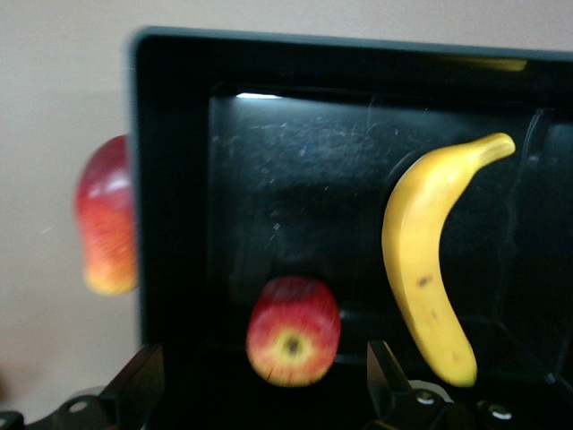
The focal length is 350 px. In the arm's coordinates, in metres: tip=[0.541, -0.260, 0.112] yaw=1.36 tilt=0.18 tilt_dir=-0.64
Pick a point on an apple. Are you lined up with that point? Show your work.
Apple: pixel (294, 331)
Spot straight below the gripper: (287, 259)
Error right in the picture ≈ 0.009 m
Error up in the picture ≈ -0.025 m
Picture right, in the arm's axes = (cos(yaw), sin(yaw)) = (cos(1.36), sin(1.36)) = (0.209, 0.978)
Picture up, in the arm's axes = (-sin(yaw), cos(yaw)) = (-0.978, 0.209)
Move = error right × picture right + error up × picture up = 0.009 × (0.209, 0.978) + (-0.025) × (-0.978, 0.209) = (0.026, 0.004) m
Goal = tip + move = (0.541, -0.260) + (0.026, 0.004) = (0.567, -0.256) m
Distance to move = √(0.026² + 0.004²) = 0.026 m
Lined up (within 0.02 m)? 0.026 ≥ 0.02, so no
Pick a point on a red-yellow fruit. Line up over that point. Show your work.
Red-yellow fruit: pixel (107, 216)
Spot straight below the gripper: (287, 259)
Error right in the picture ≈ -0.110 m
Error up in the picture ≈ 0.050 m
Picture right, in the arm's axes = (cos(yaw), sin(yaw)) = (cos(1.36), sin(1.36)) = (0.209, 0.978)
Picture up, in the arm's axes = (-sin(yaw), cos(yaw)) = (-0.978, 0.209)
Move = error right × picture right + error up × picture up = -0.110 × (0.209, 0.978) + 0.050 × (-0.978, 0.209) = (-0.072, -0.097) m
Goal = tip + move = (0.541, -0.260) + (-0.072, -0.097) = (0.469, -0.357) m
Distance to move = √((-0.072)² + (-0.097)²) = 0.121 m
Lined up before moving (within 0.02 m)? 0.121 ≥ 0.02, so no
